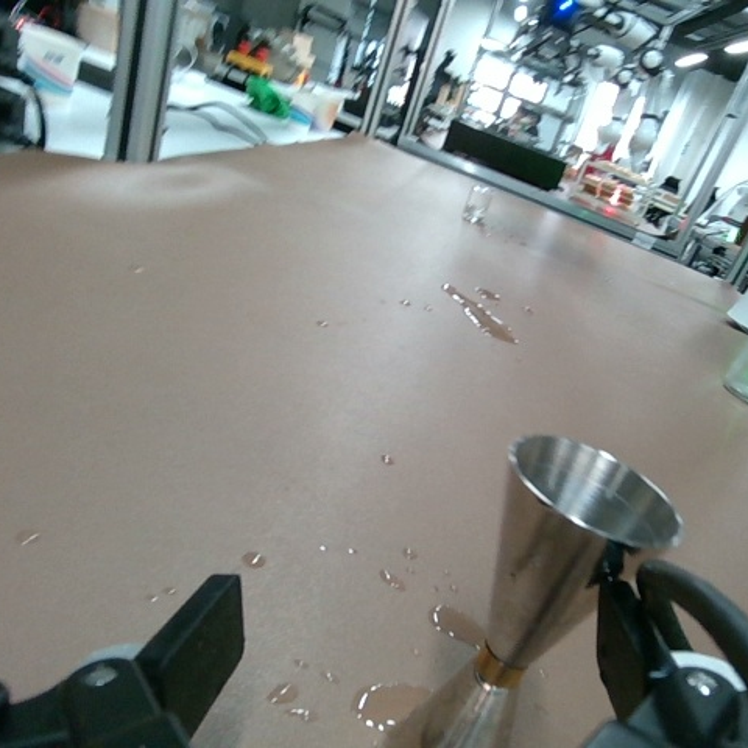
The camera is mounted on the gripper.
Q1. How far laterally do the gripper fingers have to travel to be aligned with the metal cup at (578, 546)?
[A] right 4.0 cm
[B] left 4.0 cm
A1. [A] right 4.0 cm

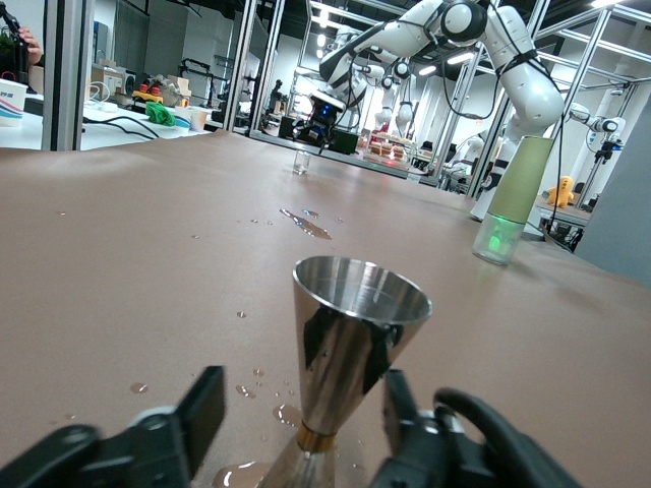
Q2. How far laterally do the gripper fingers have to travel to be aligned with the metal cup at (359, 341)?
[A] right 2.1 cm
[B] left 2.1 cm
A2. [A] right 2.1 cm

